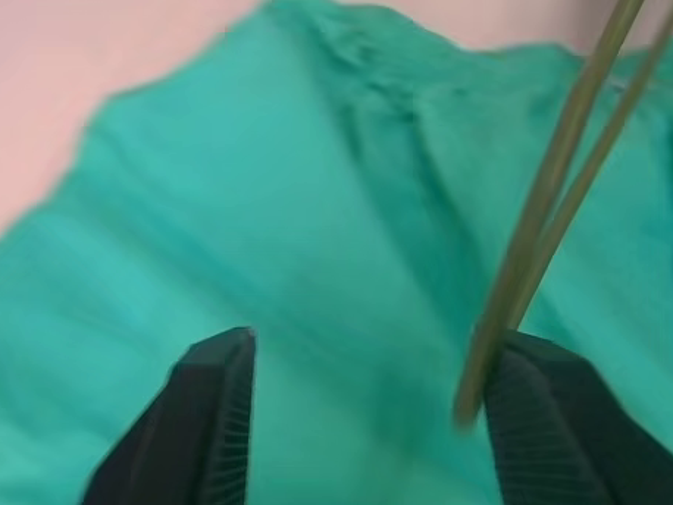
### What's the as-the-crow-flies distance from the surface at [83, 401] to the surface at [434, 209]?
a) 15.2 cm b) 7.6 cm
a)

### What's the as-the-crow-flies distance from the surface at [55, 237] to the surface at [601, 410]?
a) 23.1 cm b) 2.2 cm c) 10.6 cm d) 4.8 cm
a)

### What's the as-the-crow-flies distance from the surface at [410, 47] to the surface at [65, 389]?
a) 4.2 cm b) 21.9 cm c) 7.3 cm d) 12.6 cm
b)

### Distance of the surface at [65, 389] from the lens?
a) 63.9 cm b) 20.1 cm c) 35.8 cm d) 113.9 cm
b)

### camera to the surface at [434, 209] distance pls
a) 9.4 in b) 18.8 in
a)

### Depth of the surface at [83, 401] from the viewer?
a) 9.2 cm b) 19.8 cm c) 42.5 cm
b)

